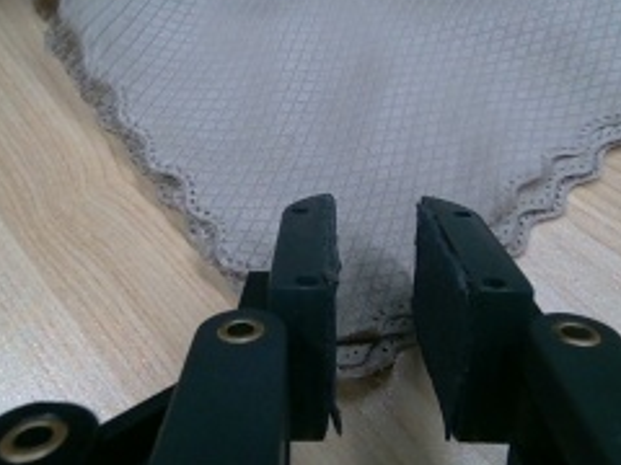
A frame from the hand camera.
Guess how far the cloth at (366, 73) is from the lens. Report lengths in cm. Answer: 13.3 centimetres
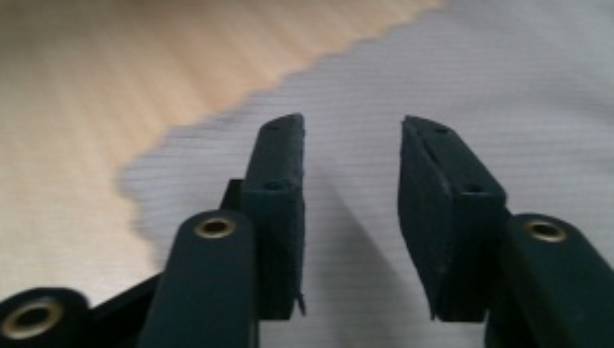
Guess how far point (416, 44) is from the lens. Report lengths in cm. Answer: 15.9 centimetres
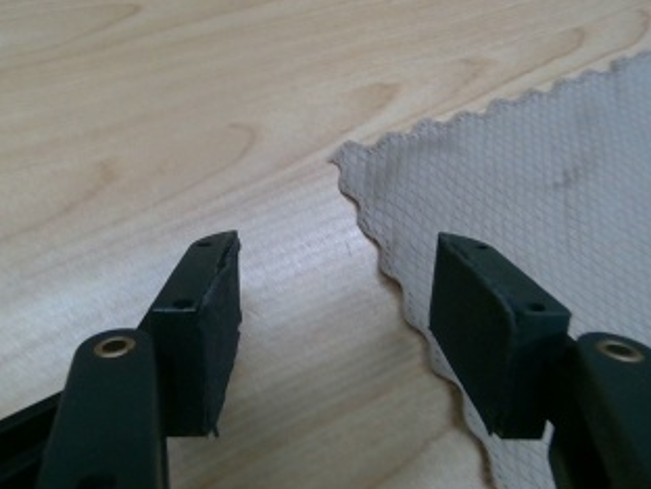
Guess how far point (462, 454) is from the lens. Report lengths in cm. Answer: 10.7 centimetres
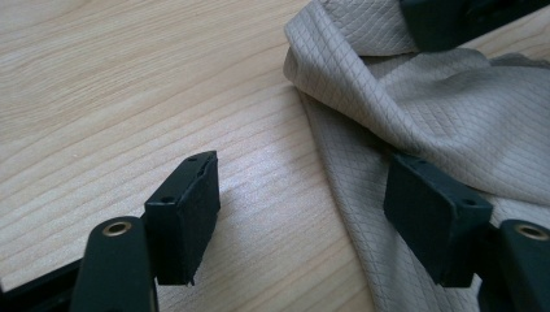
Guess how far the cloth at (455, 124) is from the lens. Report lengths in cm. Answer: 8.6 centimetres
